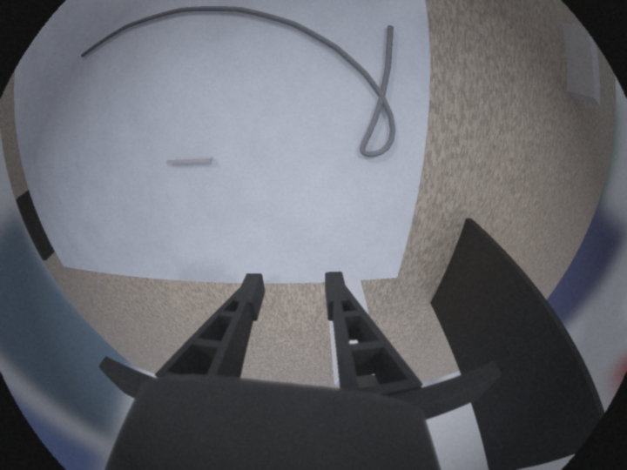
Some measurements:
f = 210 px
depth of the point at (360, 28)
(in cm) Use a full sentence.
The point at (360, 28) is at a depth of 8.4 cm.
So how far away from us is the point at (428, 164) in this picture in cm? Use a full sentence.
The point at (428, 164) has a depth from the camera of 98.2 cm.
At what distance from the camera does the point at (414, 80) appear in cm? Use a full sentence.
Relative to the camera, the point at (414, 80) sits at a depth of 10.2 cm.
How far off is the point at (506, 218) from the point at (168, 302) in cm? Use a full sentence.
The Euclidean distance from the point at (168, 302) to the point at (506, 218) measures 297.3 cm.
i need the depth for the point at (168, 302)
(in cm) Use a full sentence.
Looking through the camera, the point at (168, 302) is about 158.3 cm away.
